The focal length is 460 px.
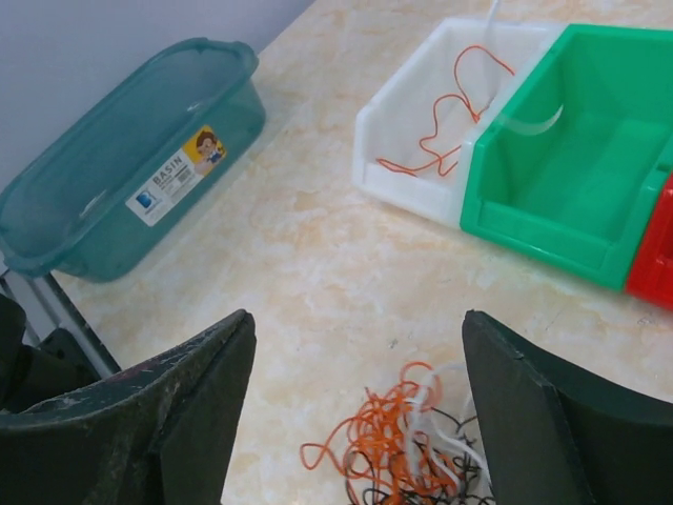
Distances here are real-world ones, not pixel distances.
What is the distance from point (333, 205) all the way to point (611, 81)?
266 mm

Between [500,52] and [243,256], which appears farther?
[243,256]

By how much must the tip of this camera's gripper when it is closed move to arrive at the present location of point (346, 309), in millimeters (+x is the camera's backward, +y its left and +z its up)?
(-234, -1, -27)

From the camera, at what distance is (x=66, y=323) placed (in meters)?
0.543

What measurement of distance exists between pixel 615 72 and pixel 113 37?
63.2cm

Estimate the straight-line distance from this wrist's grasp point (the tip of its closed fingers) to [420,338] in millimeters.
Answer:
202

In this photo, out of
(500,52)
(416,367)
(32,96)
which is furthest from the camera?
(32,96)

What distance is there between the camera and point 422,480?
0.909 ft

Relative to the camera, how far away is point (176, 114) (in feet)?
2.294

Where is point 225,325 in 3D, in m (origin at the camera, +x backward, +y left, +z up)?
(-0.126, 0.030, -0.020)

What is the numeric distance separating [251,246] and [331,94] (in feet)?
0.777

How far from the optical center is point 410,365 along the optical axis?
329mm

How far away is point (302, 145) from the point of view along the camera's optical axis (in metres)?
0.546

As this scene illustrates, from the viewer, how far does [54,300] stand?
0.580 m

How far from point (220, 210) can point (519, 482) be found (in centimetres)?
48.9

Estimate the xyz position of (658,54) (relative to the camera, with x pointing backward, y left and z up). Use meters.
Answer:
(-0.305, -0.231, 0.142)

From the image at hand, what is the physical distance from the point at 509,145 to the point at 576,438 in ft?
0.975

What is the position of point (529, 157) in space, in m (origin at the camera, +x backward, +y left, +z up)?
(-0.357, -0.157, 0.077)

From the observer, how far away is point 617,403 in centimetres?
6.9

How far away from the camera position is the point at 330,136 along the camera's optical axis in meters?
0.534

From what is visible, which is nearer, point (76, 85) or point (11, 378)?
point (11, 378)

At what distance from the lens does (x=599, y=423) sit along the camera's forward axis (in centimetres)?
6.1

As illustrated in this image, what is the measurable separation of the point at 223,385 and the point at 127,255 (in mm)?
462

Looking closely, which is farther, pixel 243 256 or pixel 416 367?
pixel 243 256

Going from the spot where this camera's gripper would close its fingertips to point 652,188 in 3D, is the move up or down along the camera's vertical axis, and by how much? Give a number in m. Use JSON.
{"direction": "up", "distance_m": 0.057}

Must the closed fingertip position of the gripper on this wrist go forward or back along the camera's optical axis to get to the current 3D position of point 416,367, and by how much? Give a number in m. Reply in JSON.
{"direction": "forward", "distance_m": 0.177}

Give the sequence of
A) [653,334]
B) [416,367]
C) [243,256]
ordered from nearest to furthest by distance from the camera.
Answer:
1. [653,334]
2. [416,367]
3. [243,256]
